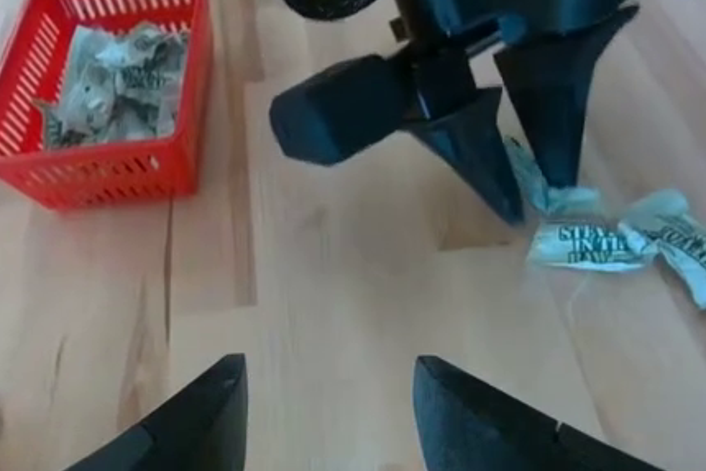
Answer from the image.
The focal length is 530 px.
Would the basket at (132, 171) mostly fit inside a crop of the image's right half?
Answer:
No
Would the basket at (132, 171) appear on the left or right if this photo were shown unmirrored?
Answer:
Left
